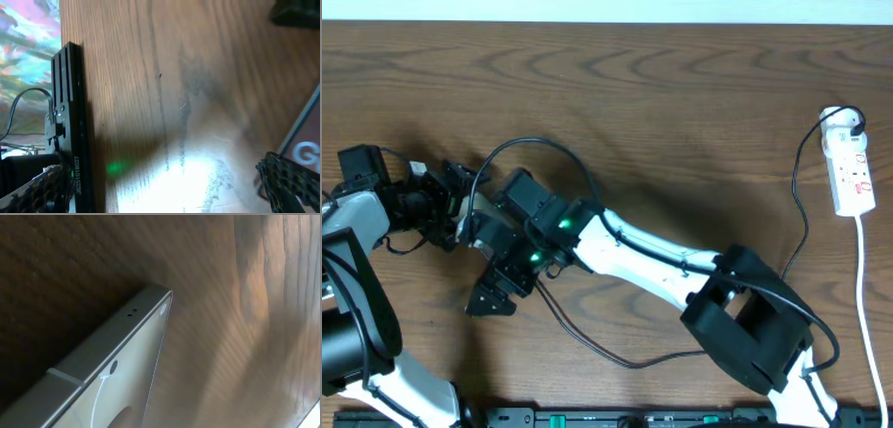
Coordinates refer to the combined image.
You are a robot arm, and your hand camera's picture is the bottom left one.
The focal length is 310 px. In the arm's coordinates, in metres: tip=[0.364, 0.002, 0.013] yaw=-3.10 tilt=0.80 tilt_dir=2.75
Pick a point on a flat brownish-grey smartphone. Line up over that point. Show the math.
Flat brownish-grey smartphone: at (104, 404)
Where the gripper would land: (122, 359)
Offset right in the picture ~ -0.016 m
Offset up in the picture ~ 0.014 m, ignoring height (the point only appears below the landing spot because of the viewpoint)
Picture right, in the arm's axes = (cos(yaw), sin(yaw)) = (cos(-3.10), sin(-3.10)) = (-0.999, -0.042)
Picture up, in the arm's axes = (-sin(yaw), cos(yaw)) = (0.042, -0.999)
Move = offset right * picture right + offset up * picture up = -0.016 * (-0.999, -0.042) + 0.014 * (0.042, -0.999) = (0.017, -0.013) m
New position = tip + move = (0.364, 0.002) + (0.017, -0.013) = (0.381, -0.011) m
Distance to move = sqrt(0.017**2 + (-0.013)**2) = 0.021 m
Lined up before moving (within 0.02 m)? 0.021 >= 0.02, so no
